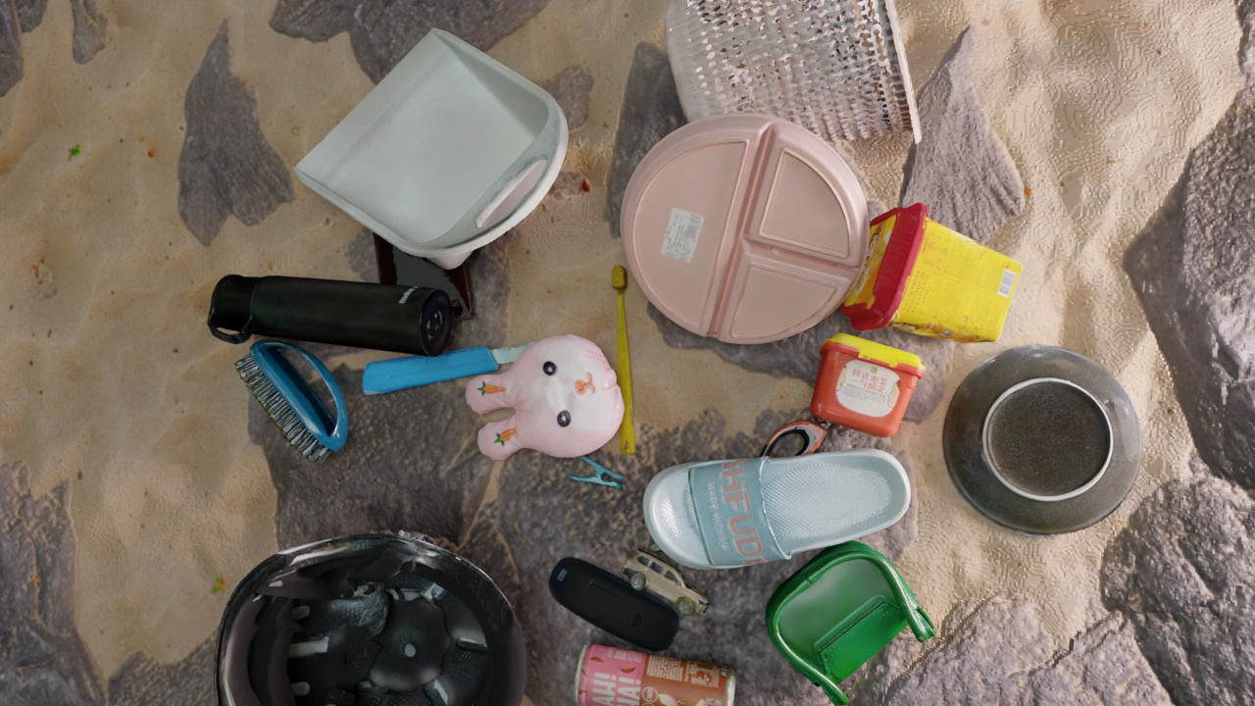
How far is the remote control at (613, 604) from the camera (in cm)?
87.5
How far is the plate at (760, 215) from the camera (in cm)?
82.1
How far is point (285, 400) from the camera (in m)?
0.895
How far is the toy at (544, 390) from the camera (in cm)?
89.0
